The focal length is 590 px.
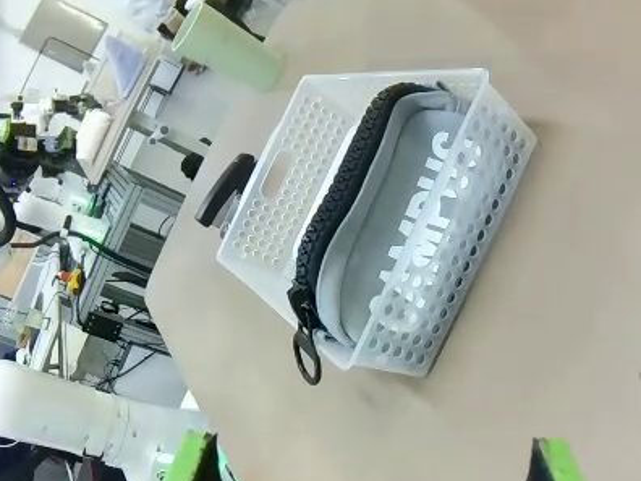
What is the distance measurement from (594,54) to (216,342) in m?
0.53

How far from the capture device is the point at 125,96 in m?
2.12

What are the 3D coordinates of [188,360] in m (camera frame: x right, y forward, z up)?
(-0.176, 0.757, -0.158)

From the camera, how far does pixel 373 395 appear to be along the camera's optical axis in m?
0.44

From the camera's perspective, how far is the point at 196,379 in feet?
2.35

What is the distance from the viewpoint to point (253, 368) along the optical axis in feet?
1.99

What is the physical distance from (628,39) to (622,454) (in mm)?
278

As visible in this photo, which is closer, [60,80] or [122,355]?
[122,355]

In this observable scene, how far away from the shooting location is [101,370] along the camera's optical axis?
256.4 centimetres

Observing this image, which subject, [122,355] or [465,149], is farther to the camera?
[122,355]

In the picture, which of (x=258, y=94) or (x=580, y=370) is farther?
(x=258, y=94)

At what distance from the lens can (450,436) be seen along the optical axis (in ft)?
1.19

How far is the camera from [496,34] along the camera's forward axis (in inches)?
19.09

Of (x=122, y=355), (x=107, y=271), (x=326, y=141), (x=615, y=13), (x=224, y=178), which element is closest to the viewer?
(x=615, y=13)

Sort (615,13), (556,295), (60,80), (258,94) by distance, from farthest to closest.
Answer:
(60,80)
(258,94)
(615,13)
(556,295)

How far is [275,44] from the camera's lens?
961 mm

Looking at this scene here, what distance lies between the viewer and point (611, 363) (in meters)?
0.29

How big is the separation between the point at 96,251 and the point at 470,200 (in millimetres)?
1897

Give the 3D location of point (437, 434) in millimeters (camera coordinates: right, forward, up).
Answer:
(78, 372, -130)

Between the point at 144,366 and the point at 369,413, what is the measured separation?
241.9 cm

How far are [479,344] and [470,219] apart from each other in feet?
0.27

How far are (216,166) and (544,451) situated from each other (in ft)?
2.91

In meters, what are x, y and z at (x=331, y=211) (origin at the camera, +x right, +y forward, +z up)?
(0.007, 0.388, 0.019)
